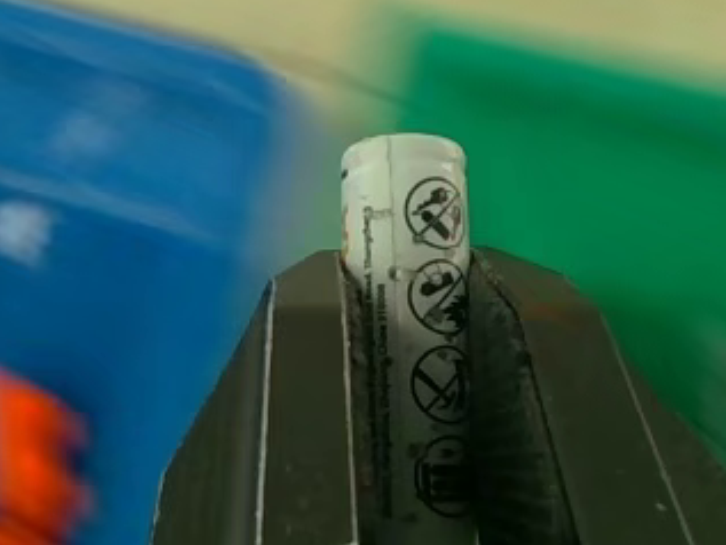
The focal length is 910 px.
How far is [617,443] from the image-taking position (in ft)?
0.214

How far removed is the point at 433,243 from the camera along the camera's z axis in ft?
0.292

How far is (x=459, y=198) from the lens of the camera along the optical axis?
0.093m

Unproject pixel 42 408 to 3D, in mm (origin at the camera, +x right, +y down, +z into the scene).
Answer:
(-68, 29, 188)

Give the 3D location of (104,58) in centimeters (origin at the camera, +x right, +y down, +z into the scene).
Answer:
(-5.6, -4.7, 19.0)

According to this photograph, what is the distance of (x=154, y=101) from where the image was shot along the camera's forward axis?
198mm

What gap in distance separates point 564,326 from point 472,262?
1.6cm

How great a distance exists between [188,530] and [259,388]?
0.013 meters

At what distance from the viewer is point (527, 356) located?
2.83 inches

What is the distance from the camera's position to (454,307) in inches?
3.43

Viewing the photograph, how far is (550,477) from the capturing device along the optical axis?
6.3 centimetres

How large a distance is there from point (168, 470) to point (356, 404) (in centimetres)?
1.4

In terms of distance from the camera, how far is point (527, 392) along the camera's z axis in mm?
69

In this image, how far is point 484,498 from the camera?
79mm

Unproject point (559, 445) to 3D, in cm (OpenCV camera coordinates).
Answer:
(1.3, 1.2, 6.4)
